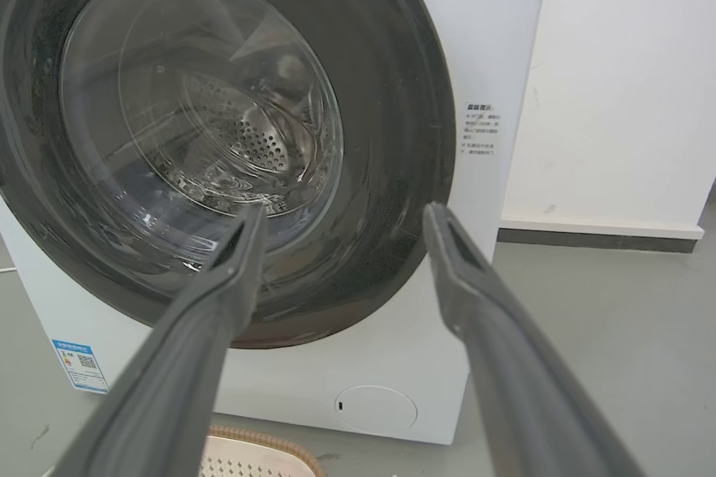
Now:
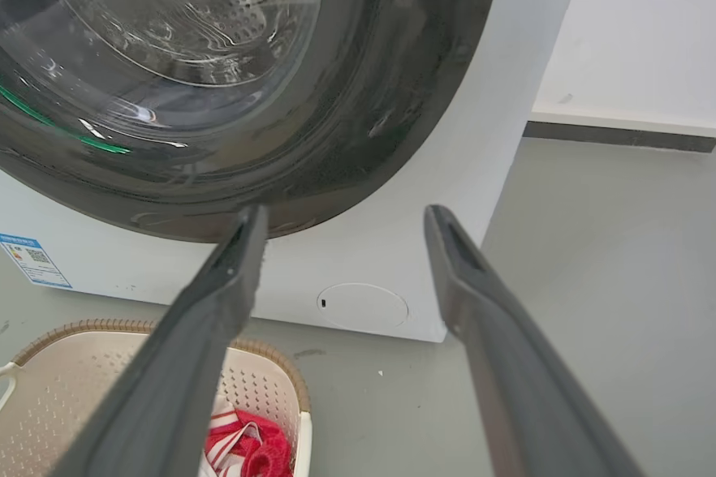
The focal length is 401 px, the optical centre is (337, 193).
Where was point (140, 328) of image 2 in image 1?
hidden
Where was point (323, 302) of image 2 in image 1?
[340, 404]
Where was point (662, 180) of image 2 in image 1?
[648, 281]
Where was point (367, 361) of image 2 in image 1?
[382, 464]
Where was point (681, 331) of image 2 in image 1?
[677, 428]
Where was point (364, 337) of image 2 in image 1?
[379, 440]
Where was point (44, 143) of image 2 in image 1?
[123, 268]
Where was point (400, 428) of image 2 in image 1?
out of view
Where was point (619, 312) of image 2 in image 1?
[617, 411]
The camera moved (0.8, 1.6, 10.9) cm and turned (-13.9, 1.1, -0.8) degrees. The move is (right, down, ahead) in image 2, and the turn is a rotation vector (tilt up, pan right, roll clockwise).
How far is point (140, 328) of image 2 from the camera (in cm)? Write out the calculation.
Match in image 1: hidden, so can't triangulate
Depth ≈ 41.4 cm
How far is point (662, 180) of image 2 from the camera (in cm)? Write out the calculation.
Match in image 1: (648, 281)
Lens distortion: too large to triangulate
Depth ≈ 82.2 cm
